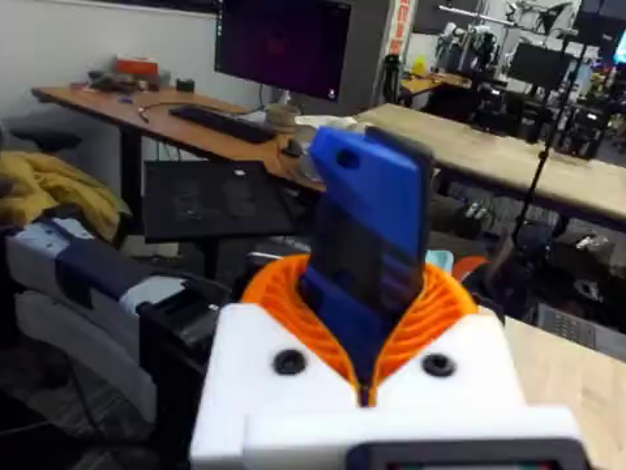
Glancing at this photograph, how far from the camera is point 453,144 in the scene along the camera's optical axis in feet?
7.304

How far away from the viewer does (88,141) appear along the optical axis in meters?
2.127

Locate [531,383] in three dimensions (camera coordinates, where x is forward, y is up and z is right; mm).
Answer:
(678, -217, 320)

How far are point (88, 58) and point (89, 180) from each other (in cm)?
65.2

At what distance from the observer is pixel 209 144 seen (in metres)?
1.642

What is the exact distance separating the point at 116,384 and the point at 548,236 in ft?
8.158

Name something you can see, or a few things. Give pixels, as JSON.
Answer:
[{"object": "screwdriver", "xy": [367, 248]}]

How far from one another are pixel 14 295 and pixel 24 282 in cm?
4.0

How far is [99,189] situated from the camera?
167.0 cm

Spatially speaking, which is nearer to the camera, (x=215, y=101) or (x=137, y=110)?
(x=137, y=110)

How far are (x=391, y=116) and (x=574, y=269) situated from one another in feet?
3.899

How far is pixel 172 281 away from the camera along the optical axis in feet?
1.388

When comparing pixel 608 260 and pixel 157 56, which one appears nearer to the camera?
pixel 608 260

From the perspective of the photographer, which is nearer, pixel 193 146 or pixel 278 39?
pixel 193 146

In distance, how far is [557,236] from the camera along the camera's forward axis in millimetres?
2441

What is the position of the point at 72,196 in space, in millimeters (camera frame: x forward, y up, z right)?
(1598, 124, -767)

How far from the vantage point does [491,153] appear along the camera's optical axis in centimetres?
219.7

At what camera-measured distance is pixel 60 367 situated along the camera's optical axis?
1652 mm
